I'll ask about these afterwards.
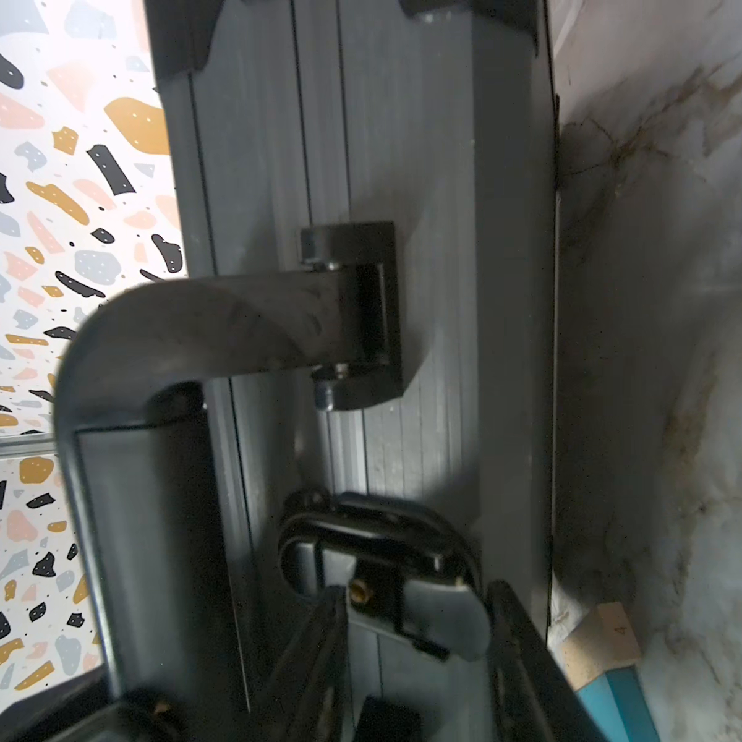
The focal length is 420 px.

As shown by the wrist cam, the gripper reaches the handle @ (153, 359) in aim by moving up.
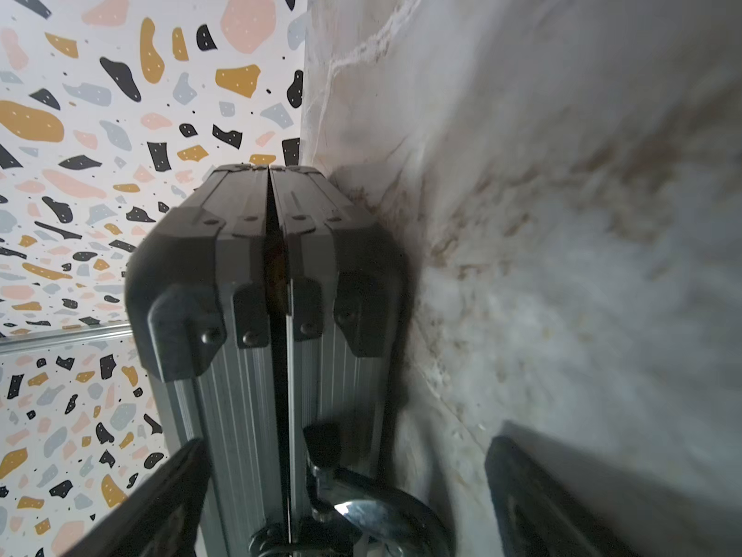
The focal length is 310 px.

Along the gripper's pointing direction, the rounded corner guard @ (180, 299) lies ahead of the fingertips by 1.1 inches.
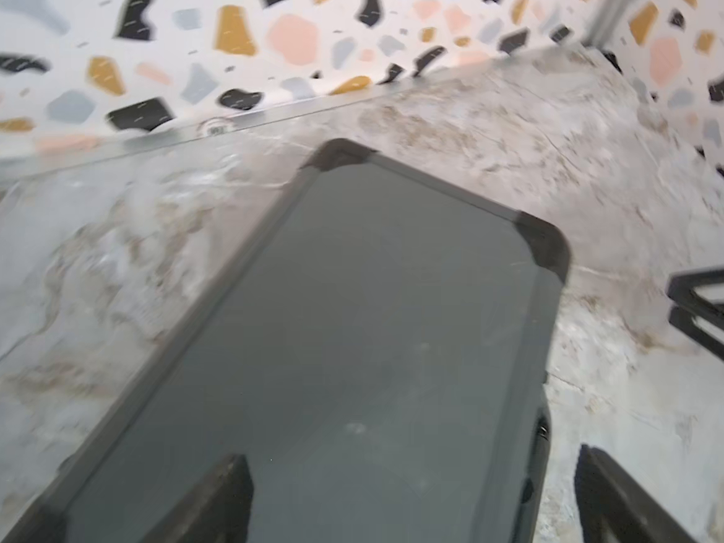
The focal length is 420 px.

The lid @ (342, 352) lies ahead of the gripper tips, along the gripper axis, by 5.2 inches.
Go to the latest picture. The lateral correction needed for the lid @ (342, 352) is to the left.
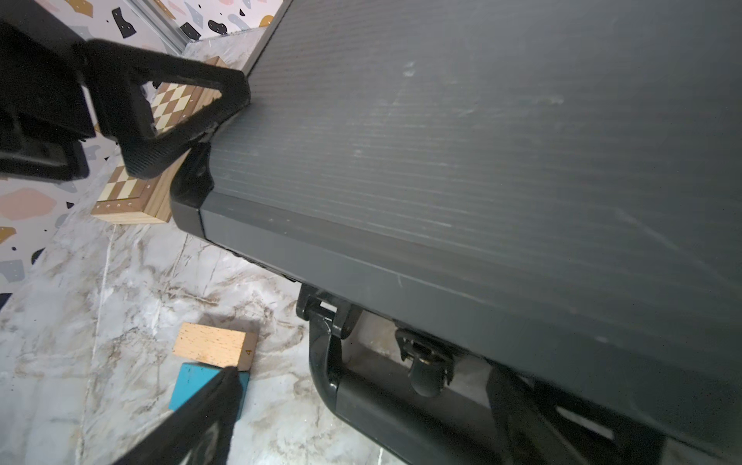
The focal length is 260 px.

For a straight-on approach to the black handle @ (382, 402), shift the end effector 0.3 inches to the right and 2.1 inches down.
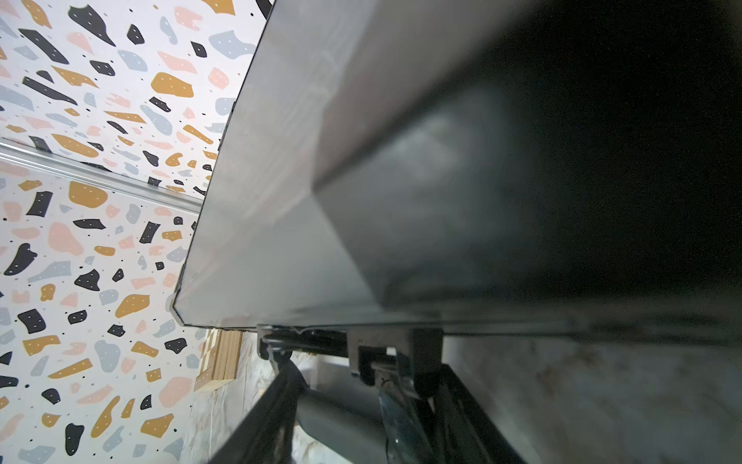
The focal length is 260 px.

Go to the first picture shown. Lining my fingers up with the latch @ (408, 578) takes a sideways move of 0.1 inches to the left.
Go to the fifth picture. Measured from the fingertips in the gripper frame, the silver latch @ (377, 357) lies 0.2 inches to the right, 0.1 inches up and 0.2 inches forward.
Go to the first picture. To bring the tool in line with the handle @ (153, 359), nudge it left.
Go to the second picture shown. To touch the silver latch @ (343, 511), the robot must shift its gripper 0.1 inches to the left, 2.2 inches down and 0.6 inches forward.
